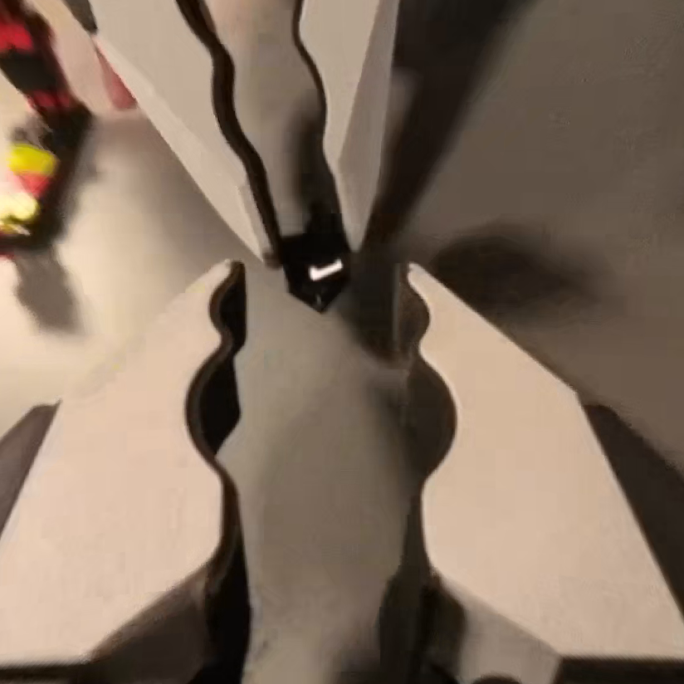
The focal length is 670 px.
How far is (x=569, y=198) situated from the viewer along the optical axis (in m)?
0.173

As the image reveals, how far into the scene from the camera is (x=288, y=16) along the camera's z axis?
0.729 feet

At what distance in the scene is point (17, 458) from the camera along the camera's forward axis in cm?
8.4

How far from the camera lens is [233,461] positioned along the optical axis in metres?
0.165

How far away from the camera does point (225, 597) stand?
0.070 m

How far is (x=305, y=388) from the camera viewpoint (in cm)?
16.8

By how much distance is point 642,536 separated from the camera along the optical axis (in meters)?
0.076

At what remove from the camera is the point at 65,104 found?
8.43 inches

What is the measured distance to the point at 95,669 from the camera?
0.204ft
